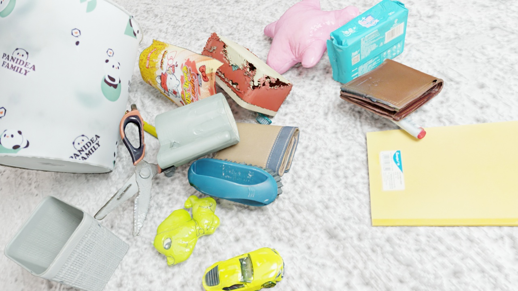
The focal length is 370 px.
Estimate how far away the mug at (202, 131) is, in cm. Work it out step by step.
Edges: (156, 157), (237, 128)
Actual span parallel to the image plane: about 12.4 cm
Span in pixels = sqrt((237 - 156)^2 + (157 - 128)^2) = 86 px
Depth = focal length * actual span / span in pixels = 370 * 12.4 / 86 = 53.3 cm
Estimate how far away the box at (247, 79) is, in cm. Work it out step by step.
Edges: (204, 47), (280, 106)
Actual span parallel to the image plane: about 16.1 cm
Span in pixels = sqrt((280 - 204)^2 + (106 - 47)^2) = 96 px
Depth = focal length * actual span / span in pixels = 370 * 16.1 / 96 = 62.1 cm
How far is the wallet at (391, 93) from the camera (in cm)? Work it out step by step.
Edges: (340, 96), (443, 81)
Actual span parallel to the image plane: about 15.1 cm
Span in pixels = sqrt((443 - 340)^2 + (96 - 81)^2) = 104 px
Depth = focal length * actual span / span in pixels = 370 * 15.1 / 104 = 53.7 cm
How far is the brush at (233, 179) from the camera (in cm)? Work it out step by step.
Edges: (187, 171), (278, 191)
Actual span parallel to the image plane: about 12.9 cm
Span in pixels = sqrt((278 - 187)^2 + (191 - 171)^2) = 93 px
Depth = focal length * actual span / span in pixels = 370 * 12.9 / 93 = 51.3 cm
